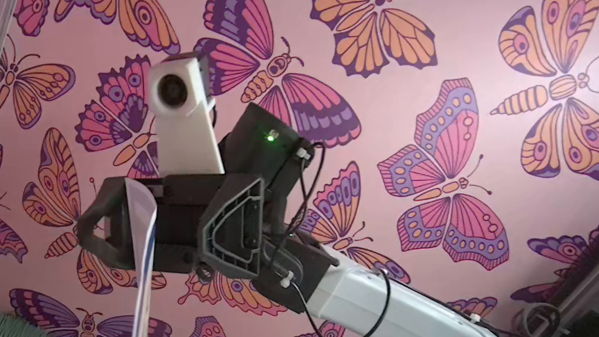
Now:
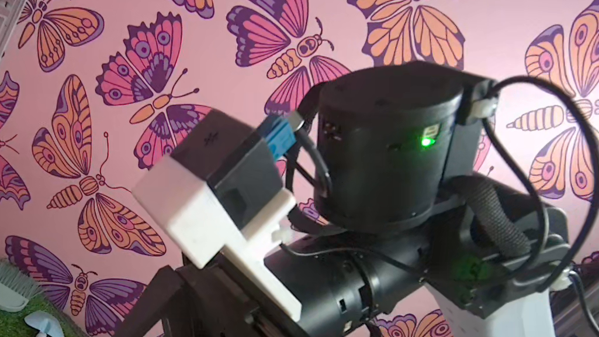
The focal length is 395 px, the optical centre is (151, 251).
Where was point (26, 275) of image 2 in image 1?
[33, 326]
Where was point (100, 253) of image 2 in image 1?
[102, 294]
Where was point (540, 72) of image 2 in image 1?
[517, 55]
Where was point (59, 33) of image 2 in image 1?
[33, 90]
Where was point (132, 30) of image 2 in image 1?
[103, 77]
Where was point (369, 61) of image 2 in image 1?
[341, 71]
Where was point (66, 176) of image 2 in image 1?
[60, 225]
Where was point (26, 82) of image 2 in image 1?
[8, 142]
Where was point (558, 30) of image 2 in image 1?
[529, 11]
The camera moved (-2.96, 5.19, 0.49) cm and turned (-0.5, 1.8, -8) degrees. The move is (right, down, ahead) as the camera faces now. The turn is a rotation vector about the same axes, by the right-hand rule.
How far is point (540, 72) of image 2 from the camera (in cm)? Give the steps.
In image 1: (517, 55)
Lens distortion: small, but non-square pixels can throw off triangulation
Depth ≈ 57.4 cm
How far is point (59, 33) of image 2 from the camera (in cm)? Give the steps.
In image 1: (33, 90)
Lens distortion: small, but non-square pixels can throw off triangulation
Depth ≈ 64.8 cm
